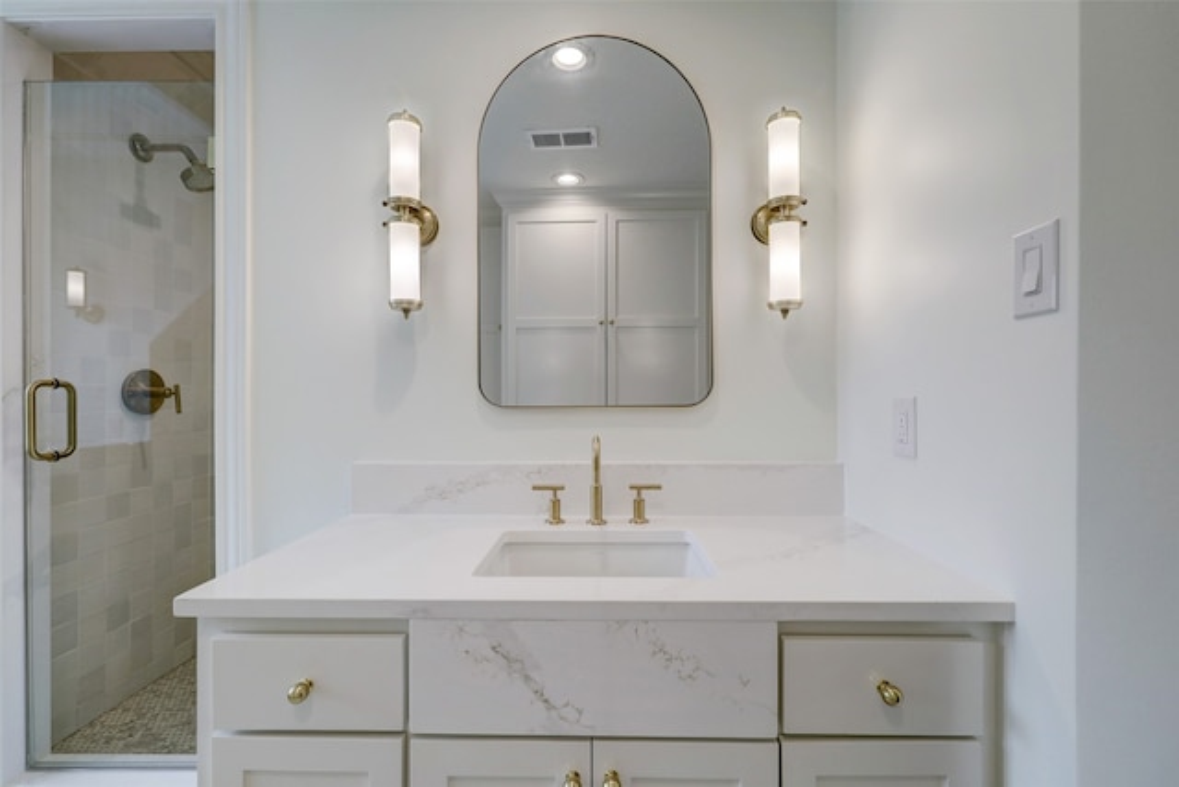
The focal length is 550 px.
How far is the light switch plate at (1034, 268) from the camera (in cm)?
73.4
